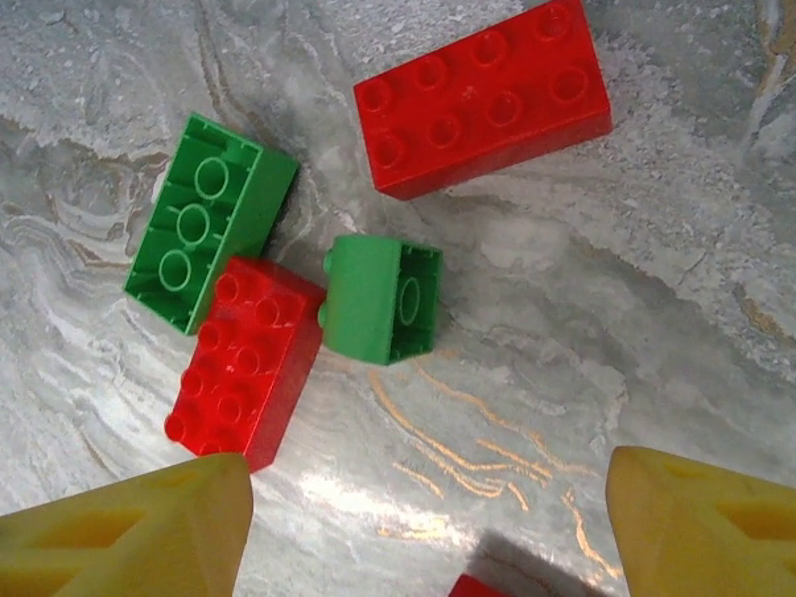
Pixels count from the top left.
Relative to the photo, should the long red lego at column 259, row 338 be pushed down or up so it arrives at the green lego at column 227, row 184?
[A] down [B] up
-> B
As seen in the frame, on which horizontal side of the long red lego at column 259, row 338 are the fingertips?
[A] right [B] left
-> A
Which sideways move, left or right, lines the gripper up with the green lego at column 227, row 184?
[A] left [B] right
-> A
